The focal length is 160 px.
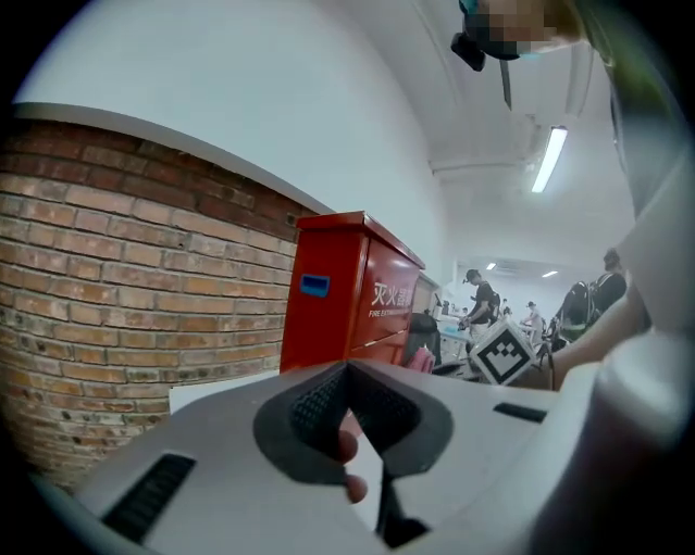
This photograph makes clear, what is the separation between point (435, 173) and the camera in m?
1.872

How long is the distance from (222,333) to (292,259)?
37.3 centimetres

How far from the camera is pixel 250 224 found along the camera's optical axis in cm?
49.2

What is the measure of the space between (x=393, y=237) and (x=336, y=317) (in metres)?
0.186

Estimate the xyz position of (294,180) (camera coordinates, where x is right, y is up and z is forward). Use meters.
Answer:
(-0.164, 0.300, 0.454)

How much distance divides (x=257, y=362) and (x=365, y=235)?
0.616 meters

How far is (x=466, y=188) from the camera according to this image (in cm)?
233.8

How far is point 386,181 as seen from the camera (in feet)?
3.004

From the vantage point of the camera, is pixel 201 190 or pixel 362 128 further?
pixel 362 128

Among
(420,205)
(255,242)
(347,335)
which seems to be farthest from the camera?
(420,205)

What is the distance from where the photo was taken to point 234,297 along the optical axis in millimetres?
475

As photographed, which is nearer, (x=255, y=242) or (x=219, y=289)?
(x=219, y=289)

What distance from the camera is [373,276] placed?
286mm

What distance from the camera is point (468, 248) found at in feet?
9.529

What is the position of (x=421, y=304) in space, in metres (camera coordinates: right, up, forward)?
(1.145, -0.420, 2.409)

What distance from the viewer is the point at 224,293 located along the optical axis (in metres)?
0.450

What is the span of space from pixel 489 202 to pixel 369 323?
3712 mm

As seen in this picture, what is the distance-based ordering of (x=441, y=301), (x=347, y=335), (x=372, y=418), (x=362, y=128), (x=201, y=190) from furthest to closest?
1. (x=441, y=301)
2. (x=362, y=128)
3. (x=201, y=190)
4. (x=347, y=335)
5. (x=372, y=418)

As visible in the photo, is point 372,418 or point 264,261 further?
point 264,261

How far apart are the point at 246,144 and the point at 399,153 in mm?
1134

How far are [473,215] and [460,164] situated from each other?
1.700m

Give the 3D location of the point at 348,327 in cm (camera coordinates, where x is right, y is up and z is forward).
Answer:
(0.2, -7.8, 25.0)

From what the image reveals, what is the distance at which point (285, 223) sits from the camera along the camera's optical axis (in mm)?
596
